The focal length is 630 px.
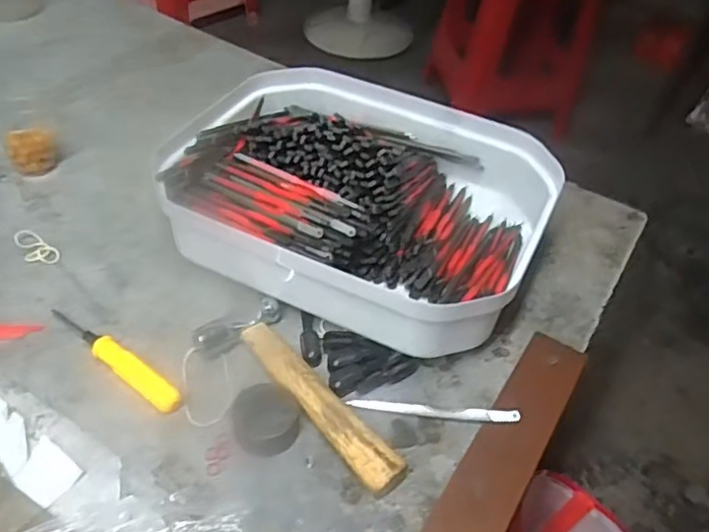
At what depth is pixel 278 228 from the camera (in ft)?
1.394

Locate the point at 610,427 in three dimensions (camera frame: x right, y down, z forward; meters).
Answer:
(0.467, 0.294, 1.153)

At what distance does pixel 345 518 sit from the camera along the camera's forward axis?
0.343 metres

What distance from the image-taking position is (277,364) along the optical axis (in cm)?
39.7

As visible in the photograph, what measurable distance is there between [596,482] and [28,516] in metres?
0.990

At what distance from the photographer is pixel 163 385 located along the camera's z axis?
1.286 ft

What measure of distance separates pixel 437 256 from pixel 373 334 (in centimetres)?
9.2

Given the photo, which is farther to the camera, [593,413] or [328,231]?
[593,413]

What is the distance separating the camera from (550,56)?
2070 millimetres

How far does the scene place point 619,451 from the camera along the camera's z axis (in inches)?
44.46

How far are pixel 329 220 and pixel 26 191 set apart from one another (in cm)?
26.6

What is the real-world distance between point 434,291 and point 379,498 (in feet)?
0.526

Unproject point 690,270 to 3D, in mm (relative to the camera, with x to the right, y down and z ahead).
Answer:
(884, 12, 1659)

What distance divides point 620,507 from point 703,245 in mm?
1103

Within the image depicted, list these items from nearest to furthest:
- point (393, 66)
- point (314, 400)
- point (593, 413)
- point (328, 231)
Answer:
point (314, 400) → point (328, 231) → point (593, 413) → point (393, 66)

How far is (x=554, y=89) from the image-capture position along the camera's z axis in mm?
2141

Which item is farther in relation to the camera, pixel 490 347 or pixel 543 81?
pixel 543 81

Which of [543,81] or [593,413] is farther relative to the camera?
[543,81]

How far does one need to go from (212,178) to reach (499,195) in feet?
0.770

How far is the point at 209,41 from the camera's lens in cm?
69.2

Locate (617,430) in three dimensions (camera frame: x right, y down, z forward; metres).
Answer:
(0.482, 0.300, 1.155)

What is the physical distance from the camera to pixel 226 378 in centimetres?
40.3

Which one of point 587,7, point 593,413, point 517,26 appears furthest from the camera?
point 517,26
